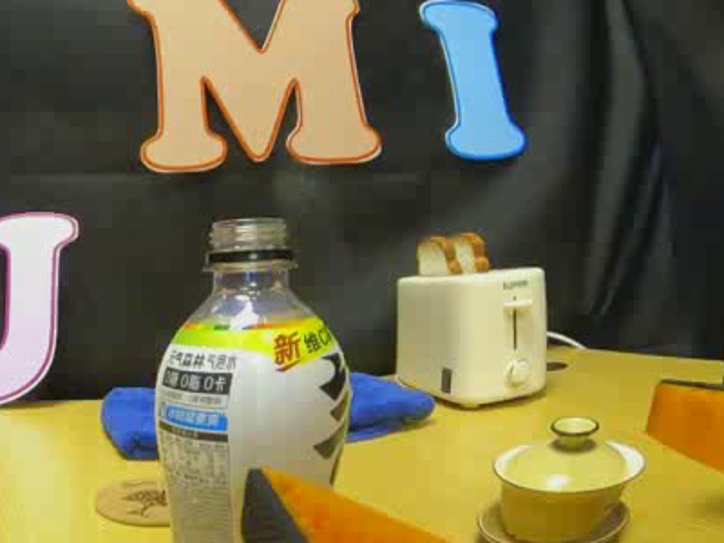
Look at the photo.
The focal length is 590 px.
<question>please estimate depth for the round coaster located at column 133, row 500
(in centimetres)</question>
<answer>34.6 cm</answer>
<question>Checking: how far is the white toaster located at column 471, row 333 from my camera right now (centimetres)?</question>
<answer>58.7 cm</answer>
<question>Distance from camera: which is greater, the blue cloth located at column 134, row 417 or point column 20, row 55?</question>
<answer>Point column 20, row 55</answer>
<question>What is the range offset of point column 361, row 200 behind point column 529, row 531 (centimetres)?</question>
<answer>52.9 cm</answer>
